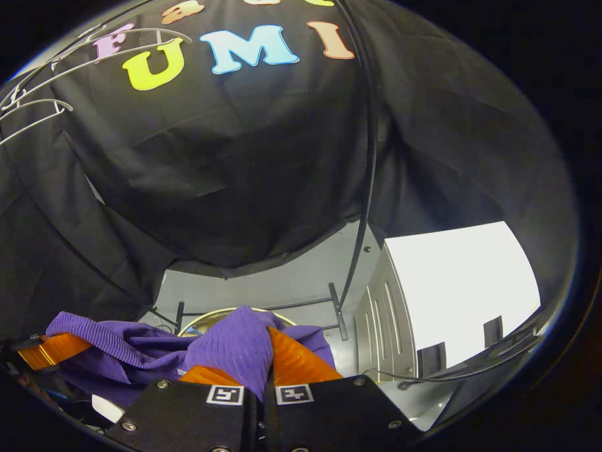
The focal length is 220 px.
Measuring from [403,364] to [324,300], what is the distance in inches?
27.51

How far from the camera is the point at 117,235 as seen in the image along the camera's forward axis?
85.6 cm

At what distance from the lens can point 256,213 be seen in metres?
1.000

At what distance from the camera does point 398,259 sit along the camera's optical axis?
418mm

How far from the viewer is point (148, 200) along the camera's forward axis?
0.809 meters

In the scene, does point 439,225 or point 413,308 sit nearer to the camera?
point 413,308

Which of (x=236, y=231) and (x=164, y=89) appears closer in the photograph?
(x=164, y=89)

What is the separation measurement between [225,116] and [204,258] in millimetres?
882

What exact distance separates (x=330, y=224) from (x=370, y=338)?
835 millimetres

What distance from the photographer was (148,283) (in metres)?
0.991

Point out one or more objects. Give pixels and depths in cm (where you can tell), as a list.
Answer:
- white hangers [15,121]
- black rail [369,187]: 39.8 cm

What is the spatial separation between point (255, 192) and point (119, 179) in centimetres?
69.7

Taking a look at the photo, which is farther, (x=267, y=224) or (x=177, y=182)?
(x=267, y=224)

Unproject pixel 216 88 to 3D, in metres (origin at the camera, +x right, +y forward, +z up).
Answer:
(-0.291, 0.608, 0.622)

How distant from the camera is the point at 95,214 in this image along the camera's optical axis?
2.320 ft

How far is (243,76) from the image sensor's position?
603mm

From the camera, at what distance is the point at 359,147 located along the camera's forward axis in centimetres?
98.2

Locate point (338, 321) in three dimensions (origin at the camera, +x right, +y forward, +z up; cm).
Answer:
(18.0, 82.2, -46.2)
